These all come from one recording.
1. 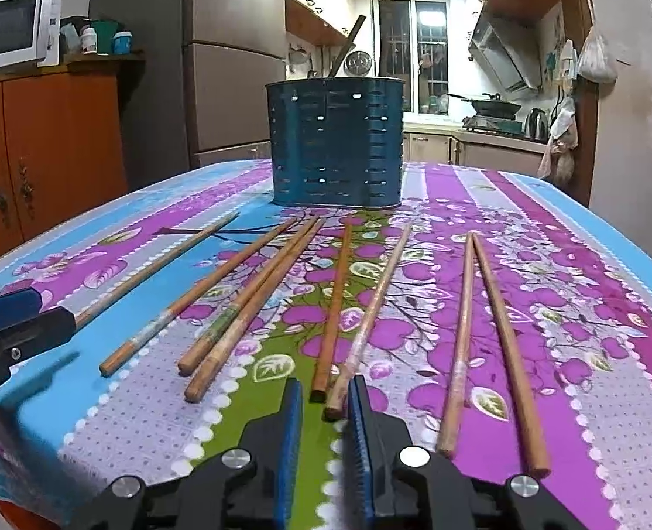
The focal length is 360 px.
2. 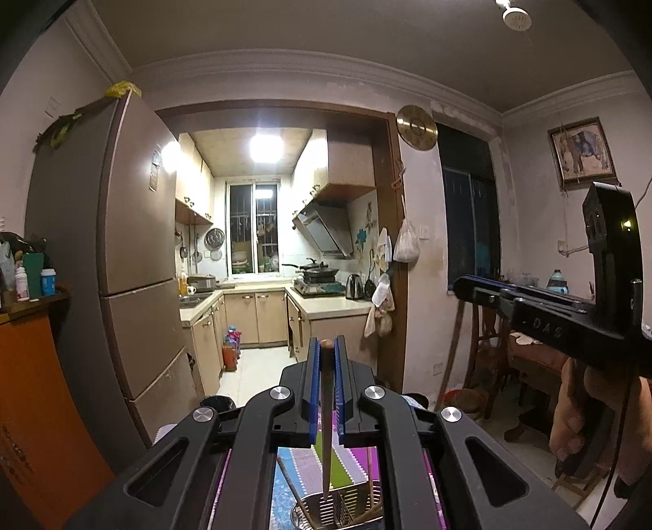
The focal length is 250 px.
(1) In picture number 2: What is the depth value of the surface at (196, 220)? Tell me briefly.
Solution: Roughly 267.6 cm.
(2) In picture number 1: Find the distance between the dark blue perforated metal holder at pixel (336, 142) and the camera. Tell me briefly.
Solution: 35.8 cm or so.
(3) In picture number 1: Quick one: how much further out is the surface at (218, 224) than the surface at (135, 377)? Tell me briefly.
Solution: by 20.0 cm
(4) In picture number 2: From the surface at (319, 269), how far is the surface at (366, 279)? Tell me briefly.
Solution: I get 49.8 cm.
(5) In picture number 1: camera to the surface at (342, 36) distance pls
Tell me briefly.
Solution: It's about 277.6 cm away.
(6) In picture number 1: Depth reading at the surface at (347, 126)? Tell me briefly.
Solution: Estimated at 34.9 cm.
